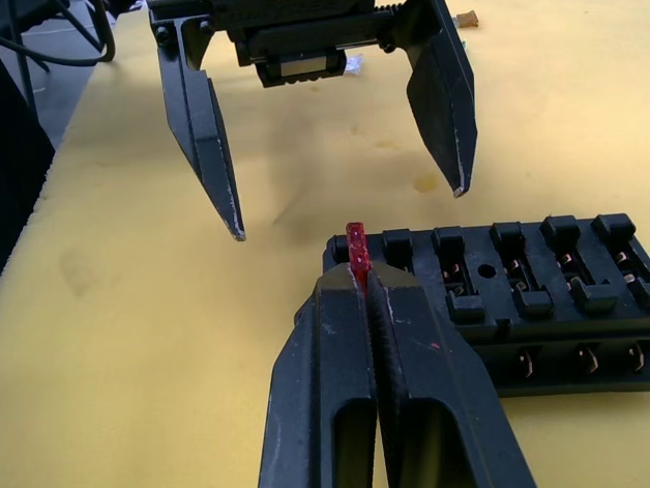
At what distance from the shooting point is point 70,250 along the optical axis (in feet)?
0.562

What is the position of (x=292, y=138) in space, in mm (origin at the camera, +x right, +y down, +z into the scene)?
(-17, -55, 209)

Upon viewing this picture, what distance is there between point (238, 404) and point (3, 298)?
11.2 cm

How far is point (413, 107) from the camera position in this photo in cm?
16.6

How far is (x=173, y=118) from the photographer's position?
13.1cm

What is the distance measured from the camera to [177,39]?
0.136 m

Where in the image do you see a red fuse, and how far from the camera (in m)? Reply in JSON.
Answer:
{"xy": [355, 248], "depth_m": 0.112}

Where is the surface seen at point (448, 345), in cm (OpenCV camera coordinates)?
(2.0, 1.7, 6.6)

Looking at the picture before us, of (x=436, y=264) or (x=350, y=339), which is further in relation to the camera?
(x=436, y=264)

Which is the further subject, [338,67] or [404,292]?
[338,67]

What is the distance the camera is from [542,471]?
0.101m

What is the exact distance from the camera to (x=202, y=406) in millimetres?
120

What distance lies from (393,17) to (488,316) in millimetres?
117

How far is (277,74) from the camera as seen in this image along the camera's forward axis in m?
0.159

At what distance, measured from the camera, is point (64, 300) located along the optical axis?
0.503 feet

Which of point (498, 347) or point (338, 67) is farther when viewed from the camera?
point (338, 67)

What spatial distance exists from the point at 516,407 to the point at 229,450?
8.2 cm

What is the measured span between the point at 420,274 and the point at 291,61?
98 mm
